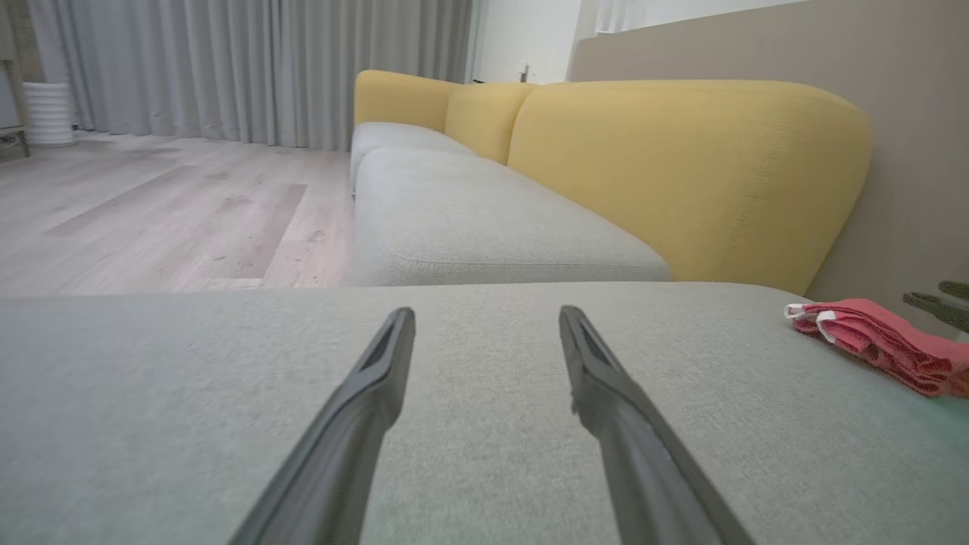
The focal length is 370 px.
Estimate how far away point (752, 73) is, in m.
0.90
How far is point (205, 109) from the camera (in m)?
2.81
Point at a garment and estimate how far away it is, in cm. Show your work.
Position in the image: (879, 340)
Endpoints: (871, 365), (893, 313)
Span in pixels = √((893 - 871)² + (365 - 313)²) = 56 px
Real span ≈ 5.3 cm
Distance = focal length × real span / span in pixels = 370 × 5.3 / 56 = 35.0 cm
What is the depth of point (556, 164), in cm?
120.0
